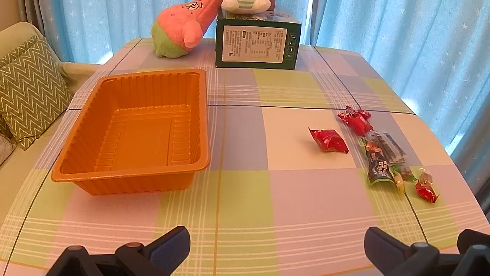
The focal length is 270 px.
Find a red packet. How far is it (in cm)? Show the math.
Location: (329, 140)
Edges: (327, 151), (329, 129)
Span in the image = √((329 − 327)² + (151 − 129)²) = 22 px
Actual span ≈ 3.7 cm
Distance = focal length × actual span / span in the image = 270 × 3.7 / 22 = 45.4 cm
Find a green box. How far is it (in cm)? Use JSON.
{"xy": [258, 45], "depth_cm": 61.6}
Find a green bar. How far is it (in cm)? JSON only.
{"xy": [379, 168], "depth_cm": 42.1}
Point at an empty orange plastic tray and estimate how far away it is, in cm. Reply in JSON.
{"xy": [86, 174], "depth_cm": 26.5}
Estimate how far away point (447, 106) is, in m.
0.956
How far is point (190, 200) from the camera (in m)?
0.347
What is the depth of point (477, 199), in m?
1.240
